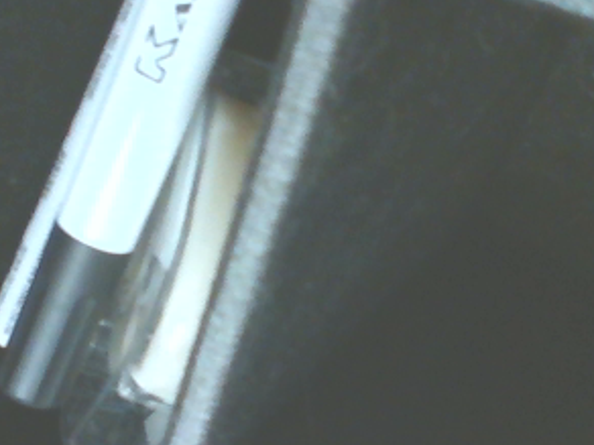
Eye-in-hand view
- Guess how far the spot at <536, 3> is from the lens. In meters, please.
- Maybe 0.116 meters.
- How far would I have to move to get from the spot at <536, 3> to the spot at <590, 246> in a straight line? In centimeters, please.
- approx 11.6 centimeters
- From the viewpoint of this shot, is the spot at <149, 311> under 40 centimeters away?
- yep
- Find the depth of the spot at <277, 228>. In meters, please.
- About 0.140 meters.
